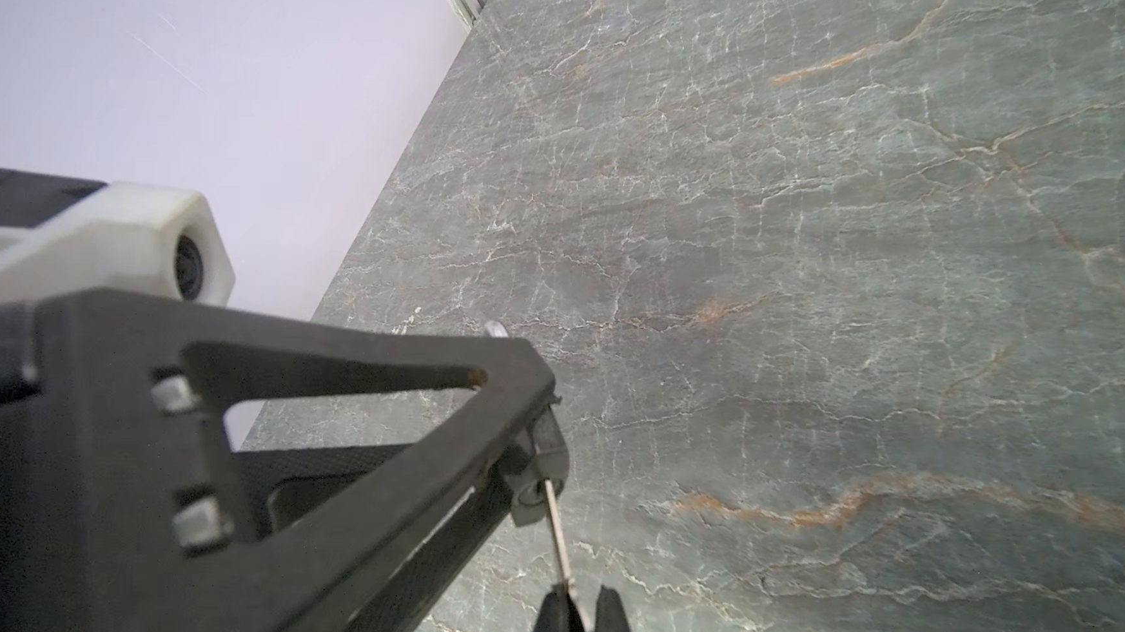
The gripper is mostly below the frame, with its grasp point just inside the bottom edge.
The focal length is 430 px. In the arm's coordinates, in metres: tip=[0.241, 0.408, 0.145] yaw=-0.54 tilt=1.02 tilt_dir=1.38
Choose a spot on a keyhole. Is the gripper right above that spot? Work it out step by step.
Keyhole: pixel (536, 491)
Where the gripper would land: (571, 616)
Gap right in the picture ≈ -0.006 m
Gap up in the picture ≈ 0.026 m
Picture right, in the arm's axes = (cos(yaw), sin(yaw)) = (cos(-0.54), sin(-0.54)) = (0.858, -0.514)
Picture up, in the arm's axes = (-sin(yaw), cos(yaw)) = (0.514, 0.858)
Move = gap right × picture right + gap up × picture up = -0.006 × (0.858, -0.514) + 0.026 × (0.514, 0.858) = (0.008, 0.025) m
Goal = tip + move = (0.241, 0.408) + (0.008, 0.025) = (0.249, 0.433) m
Length of the move = √(0.008² + 0.025²) = 0.026 m
Lined up (within 0.02 m)? 0.026 ≥ 0.02, so no
